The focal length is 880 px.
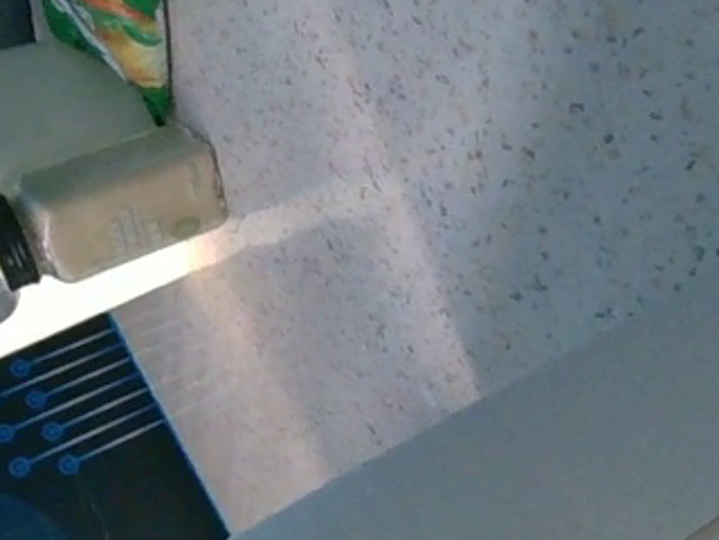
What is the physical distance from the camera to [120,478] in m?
0.797

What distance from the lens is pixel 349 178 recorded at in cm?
30.7

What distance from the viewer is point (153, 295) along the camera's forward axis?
635 mm

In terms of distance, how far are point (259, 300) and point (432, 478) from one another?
13.11 inches

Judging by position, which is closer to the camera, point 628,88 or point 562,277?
point 628,88

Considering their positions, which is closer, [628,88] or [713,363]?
[713,363]

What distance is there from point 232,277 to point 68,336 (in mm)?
460

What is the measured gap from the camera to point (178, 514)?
0.793 m

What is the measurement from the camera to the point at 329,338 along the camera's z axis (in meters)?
0.378

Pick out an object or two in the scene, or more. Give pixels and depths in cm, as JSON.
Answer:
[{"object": "box", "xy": [569, 466], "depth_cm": 10.9}]

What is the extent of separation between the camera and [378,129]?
0.914ft

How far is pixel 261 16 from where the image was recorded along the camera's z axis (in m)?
0.317

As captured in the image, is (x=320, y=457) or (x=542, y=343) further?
(x=320, y=457)

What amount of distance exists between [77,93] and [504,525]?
0.402m

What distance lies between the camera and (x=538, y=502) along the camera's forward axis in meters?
0.105

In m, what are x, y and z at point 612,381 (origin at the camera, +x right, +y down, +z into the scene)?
(0.034, 0.015, 0.119)

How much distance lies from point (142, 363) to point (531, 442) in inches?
27.36

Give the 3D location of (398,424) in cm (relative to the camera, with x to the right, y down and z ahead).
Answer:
(1.6, 6.2, 34.8)
